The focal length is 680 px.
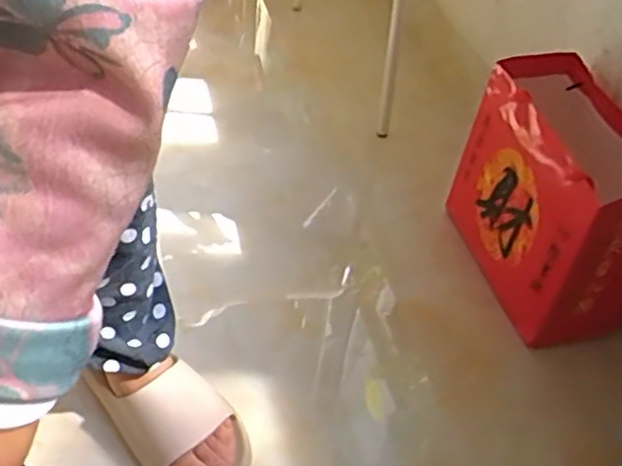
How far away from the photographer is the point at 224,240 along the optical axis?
38.35 inches

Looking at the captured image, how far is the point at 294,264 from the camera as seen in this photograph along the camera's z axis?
1644 millimetres

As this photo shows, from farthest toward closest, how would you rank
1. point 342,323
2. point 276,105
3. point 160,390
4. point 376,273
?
point 342,323
point 376,273
point 276,105
point 160,390

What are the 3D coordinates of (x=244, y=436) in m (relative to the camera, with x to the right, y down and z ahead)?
(-0.072, 0.220, 0.731)

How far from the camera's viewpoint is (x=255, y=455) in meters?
0.729

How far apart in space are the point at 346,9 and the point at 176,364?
1.163 m

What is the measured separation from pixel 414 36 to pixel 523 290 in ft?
2.394

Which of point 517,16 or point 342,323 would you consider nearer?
point 517,16

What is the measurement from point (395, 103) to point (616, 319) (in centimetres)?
50.1

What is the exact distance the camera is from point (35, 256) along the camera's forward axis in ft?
0.636

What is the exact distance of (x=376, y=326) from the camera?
2.399m

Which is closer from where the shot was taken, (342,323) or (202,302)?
(202,302)

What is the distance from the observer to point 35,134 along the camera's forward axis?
0.186 meters

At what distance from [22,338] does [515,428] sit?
0.705 m

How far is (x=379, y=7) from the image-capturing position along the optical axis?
1592 mm

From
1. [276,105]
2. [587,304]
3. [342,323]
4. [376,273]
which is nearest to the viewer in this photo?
[587,304]

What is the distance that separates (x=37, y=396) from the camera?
0.205 metres

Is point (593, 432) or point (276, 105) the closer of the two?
point (593, 432)

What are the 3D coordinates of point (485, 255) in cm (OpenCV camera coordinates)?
(22.6, 3.0, 94.2)

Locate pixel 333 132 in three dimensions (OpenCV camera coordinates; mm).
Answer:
(50, -239, 1655)

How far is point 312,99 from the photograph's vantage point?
1.703 m

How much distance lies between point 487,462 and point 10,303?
697 mm

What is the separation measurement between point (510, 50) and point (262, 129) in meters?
0.772
